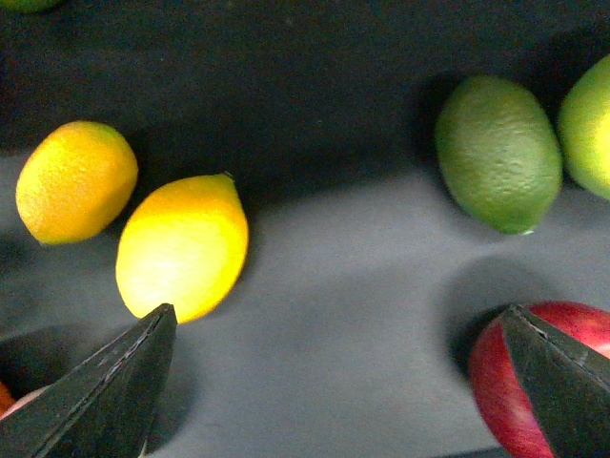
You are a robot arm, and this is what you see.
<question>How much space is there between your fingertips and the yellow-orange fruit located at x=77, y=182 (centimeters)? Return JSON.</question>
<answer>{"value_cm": 17.4}</answer>
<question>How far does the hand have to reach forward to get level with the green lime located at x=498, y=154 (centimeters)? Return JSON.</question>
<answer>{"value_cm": 10.1}</answer>
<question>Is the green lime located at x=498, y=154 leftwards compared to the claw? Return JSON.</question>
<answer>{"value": false}</answer>
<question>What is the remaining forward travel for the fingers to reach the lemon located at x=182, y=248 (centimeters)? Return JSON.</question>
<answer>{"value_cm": 8.1}</answer>
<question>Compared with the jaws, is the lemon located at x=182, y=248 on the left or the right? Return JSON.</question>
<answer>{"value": "left"}</answer>
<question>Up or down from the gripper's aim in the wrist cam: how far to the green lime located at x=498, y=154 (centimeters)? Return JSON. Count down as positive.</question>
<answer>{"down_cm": -1.2}</answer>
